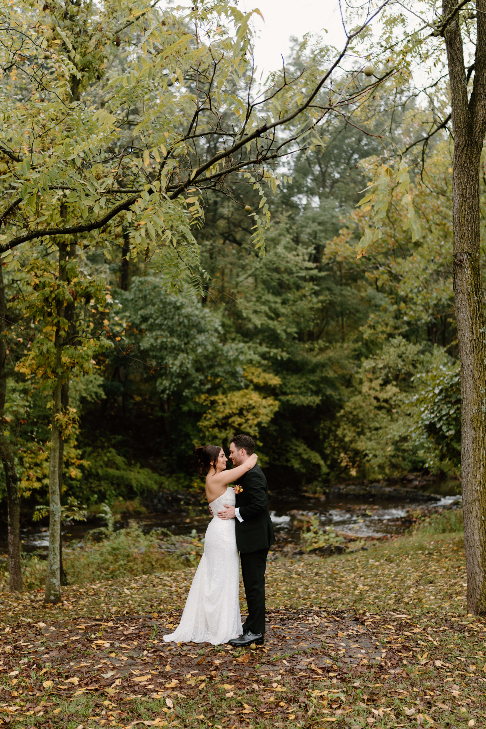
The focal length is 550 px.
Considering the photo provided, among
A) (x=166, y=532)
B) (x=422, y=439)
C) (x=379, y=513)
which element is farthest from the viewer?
(x=379, y=513)

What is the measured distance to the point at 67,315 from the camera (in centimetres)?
813

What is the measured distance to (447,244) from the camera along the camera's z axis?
13.6m

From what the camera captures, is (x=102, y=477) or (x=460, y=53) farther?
(x=102, y=477)

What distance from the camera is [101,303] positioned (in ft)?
25.0

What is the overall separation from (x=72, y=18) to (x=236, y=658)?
27.9ft

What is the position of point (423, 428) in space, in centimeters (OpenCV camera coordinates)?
(347, 124, 1048)

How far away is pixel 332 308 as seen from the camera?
2666 centimetres

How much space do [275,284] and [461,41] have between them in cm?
1654

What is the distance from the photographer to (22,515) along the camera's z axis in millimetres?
16297

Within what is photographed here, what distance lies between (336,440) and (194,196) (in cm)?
2144

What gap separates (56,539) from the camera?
7375 mm

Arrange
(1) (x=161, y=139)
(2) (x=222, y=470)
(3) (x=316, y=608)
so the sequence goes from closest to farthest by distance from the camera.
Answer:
(1) (x=161, y=139), (2) (x=222, y=470), (3) (x=316, y=608)

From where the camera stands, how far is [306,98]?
443cm

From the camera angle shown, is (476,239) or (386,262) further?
(386,262)

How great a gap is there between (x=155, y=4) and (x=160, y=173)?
197 cm

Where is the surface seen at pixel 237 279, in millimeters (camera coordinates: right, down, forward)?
(-201, -3328, 21453)

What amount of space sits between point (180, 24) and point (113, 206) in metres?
1.64

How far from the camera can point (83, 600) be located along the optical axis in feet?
25.2

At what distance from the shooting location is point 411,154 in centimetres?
1241

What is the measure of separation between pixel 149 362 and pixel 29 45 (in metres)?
11.5

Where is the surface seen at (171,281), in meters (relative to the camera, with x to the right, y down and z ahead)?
(-0.75, -0.86, 5.69)

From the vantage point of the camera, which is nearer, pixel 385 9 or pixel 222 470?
pixel 222 470
